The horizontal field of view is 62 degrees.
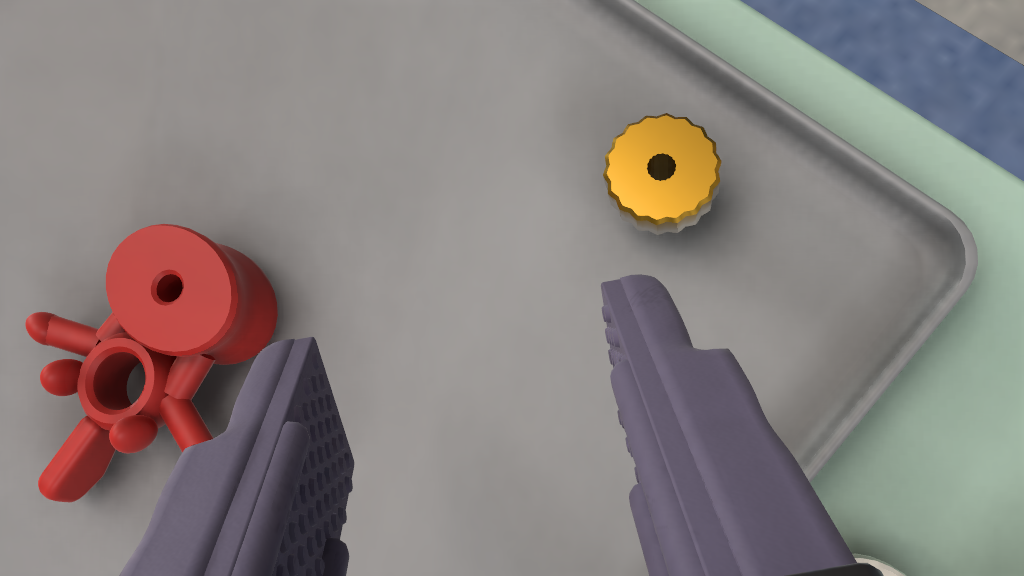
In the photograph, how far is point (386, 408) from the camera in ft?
0.77

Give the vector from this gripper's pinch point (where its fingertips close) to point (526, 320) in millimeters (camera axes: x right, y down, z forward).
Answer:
(11, -7, 79)

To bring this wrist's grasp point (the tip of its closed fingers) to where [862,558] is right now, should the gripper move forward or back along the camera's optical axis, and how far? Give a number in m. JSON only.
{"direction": "forward", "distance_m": 0.048}

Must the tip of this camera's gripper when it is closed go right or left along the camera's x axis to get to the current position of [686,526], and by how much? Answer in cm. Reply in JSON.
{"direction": "right", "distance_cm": 2.5}

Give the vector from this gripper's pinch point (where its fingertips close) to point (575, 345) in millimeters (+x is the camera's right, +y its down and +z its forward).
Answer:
(24, 0, 75)

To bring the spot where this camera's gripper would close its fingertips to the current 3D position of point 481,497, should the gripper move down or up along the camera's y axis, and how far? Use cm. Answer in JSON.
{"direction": "down", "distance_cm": 4.0}

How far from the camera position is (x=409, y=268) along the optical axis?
0.24 m

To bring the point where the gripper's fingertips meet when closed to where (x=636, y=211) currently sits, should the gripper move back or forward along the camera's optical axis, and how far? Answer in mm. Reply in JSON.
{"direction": "forward", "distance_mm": 54}

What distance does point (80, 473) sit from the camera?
0.23m

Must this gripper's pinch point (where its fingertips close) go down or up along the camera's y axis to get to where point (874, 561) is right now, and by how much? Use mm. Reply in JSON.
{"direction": "down", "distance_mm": 48}

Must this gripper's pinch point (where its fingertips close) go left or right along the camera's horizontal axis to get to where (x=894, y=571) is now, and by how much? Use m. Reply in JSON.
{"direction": "right", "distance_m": 0.096}

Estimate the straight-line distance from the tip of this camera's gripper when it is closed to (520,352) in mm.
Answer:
78

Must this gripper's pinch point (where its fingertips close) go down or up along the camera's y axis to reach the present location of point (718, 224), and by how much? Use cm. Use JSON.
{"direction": "up", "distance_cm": 3.3}

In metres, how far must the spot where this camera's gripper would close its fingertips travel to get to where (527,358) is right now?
0.08

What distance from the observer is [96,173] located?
0.27 metres

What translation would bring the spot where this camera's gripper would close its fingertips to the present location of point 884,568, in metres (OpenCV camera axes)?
(0.094, 0.050, 0.046)

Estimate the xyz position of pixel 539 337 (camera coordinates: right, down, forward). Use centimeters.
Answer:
(0.7, 1.3, 23.0)
